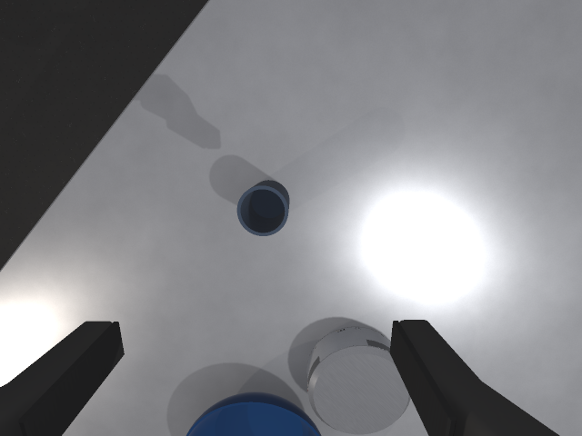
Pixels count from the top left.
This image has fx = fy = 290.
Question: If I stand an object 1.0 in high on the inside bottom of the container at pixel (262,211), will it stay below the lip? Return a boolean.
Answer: True

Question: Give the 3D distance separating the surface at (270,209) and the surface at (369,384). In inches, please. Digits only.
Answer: 6.4

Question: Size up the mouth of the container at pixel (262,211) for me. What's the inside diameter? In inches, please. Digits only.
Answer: 1.2

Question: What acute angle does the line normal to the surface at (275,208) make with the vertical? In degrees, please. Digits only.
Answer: 1

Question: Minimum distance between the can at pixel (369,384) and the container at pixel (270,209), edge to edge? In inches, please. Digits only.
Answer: 4.4

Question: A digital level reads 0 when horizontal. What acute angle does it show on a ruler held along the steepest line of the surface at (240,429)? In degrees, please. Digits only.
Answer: 0

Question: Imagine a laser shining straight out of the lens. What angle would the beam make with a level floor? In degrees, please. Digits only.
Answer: 78

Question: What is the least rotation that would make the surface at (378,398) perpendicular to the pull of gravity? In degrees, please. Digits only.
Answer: 0

